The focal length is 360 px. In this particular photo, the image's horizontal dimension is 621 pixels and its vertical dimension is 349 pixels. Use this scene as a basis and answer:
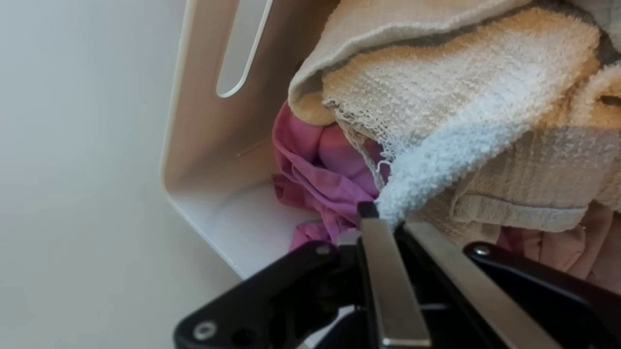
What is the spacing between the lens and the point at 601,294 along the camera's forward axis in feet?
0.33

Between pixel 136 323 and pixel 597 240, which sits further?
pixel 136 323

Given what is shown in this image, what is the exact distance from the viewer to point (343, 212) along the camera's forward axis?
255 mm

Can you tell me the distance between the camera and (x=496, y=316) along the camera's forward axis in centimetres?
8.1

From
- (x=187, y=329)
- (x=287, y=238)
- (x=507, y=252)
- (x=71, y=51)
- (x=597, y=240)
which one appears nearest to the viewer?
(x=187, y=329)

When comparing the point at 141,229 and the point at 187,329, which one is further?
the point at 141,229

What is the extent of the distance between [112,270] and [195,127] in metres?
0.24

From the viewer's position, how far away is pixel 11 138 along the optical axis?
386 millimetres

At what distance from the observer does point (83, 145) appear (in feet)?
1.34

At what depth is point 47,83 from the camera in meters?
0.40

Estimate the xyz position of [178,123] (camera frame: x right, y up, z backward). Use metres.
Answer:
(-0.099, 0.039, -0.264)

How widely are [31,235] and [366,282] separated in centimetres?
43.0

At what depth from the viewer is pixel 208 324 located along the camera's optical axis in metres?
0.08

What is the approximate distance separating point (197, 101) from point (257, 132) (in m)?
0.11

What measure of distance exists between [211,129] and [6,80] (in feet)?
0.87

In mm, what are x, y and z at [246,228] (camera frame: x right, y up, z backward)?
(-59, -47, -318)

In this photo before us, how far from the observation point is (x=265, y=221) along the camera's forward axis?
0.33 m
